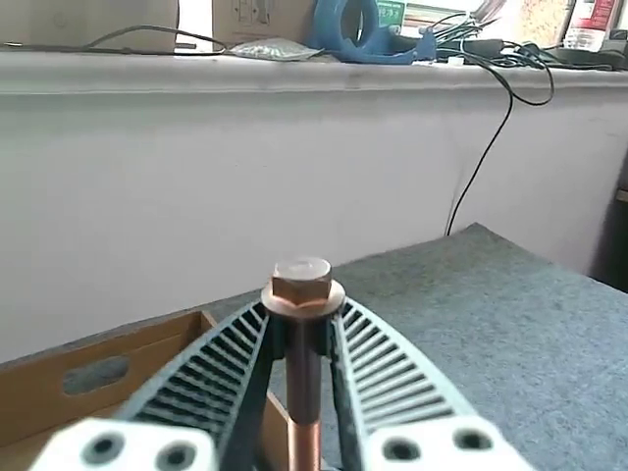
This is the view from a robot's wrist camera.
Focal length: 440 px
<question>Is the spot at [306, 441] less than 160 mm away from where the picture was taken?
A: No
B: Yes</question>
<answer>B</answer>
<question>What's the depth to the spot at [261, 166]?
A: 1020 mm
B: 2150 mm
C: 484 mm</question>
<answer>C</answer>
<question>Depth of the spot at [618, 125] minus depth of the spot at [128, 287]?
A: 108 mm
B: 228 mm
C: 483 mm
D: 1021 mm</question>
<answer>C</answer>
